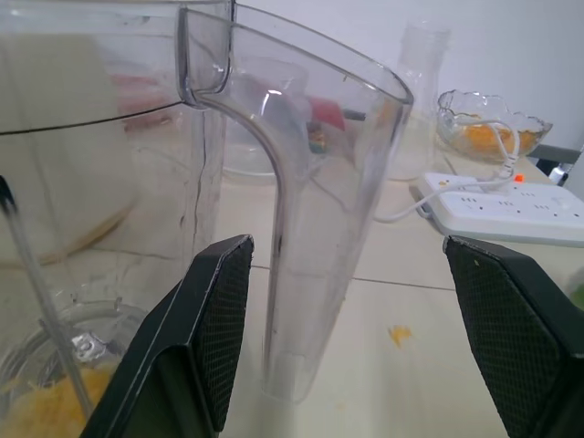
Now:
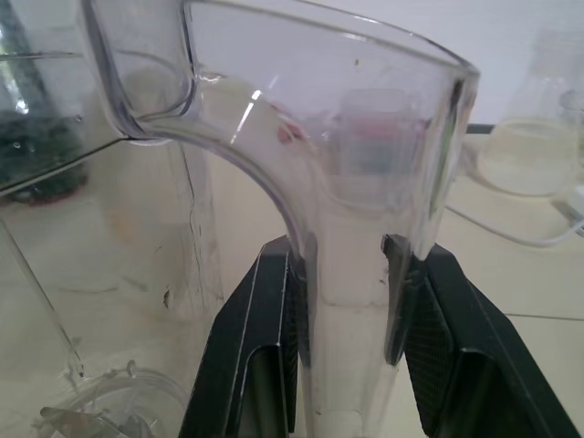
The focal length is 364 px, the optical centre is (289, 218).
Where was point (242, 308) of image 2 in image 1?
on the gripper
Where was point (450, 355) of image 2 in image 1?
on the gripper
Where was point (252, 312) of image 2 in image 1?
on the gripper
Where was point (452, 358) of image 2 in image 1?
on the gripper
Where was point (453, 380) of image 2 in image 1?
on the gripper
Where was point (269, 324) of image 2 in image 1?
on the gripper
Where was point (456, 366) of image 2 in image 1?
on the gripper
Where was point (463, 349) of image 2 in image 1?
on the gripper
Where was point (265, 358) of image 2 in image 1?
on the gripper
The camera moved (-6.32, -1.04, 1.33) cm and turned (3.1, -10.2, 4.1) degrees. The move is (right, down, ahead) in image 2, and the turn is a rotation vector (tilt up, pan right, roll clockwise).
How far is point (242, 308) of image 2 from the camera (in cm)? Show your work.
Same point in image 1: it moves with the camera, so can't triangulate
Depth ≈ 6.4 cm
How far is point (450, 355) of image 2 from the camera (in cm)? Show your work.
Same point in image 1: it moves with the camera, so can't triangulate
Depth ≈ 5.9 cm
